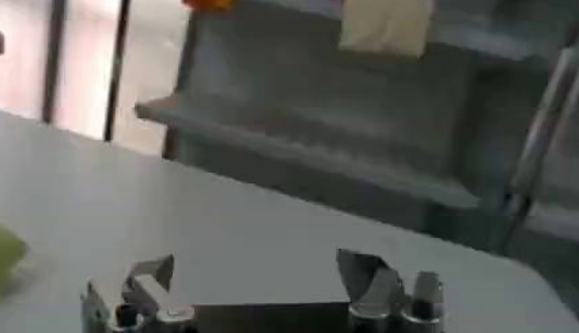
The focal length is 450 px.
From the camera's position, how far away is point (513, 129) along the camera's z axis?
1.369m

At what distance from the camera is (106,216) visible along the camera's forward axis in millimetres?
425

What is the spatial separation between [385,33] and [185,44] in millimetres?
765

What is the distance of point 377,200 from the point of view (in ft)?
4.905

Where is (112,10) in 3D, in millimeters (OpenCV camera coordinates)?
(-729, -642, 1789)

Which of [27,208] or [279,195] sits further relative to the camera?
[279,195]

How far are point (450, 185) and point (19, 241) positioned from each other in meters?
1.027

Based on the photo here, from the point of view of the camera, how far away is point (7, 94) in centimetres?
200.8

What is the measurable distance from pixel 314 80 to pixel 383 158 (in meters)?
0.388

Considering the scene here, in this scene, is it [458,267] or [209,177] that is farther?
[209,177]

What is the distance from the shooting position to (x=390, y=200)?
4.880ft

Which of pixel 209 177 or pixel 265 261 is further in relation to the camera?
pixel 209 177

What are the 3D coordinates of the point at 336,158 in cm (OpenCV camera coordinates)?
(11.4, -2.0, 114.2)

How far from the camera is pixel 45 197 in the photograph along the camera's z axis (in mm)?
430

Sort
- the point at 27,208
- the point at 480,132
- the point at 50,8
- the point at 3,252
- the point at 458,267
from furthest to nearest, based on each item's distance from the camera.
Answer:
the point at 50,8 > the point at 480,132 > the point at 458,267 > the point at 27,208 > the point at 3,252

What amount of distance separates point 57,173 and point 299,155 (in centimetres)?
71.4

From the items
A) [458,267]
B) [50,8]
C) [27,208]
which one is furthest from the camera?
[50,8]

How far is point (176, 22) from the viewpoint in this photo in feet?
5.663

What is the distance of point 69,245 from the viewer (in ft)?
1.189

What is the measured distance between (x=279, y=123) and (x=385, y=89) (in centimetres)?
36.6

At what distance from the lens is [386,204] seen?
149.3cm

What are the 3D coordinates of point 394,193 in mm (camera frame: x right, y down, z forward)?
(333, 87, 1476)

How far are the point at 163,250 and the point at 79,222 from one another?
0.285 ft
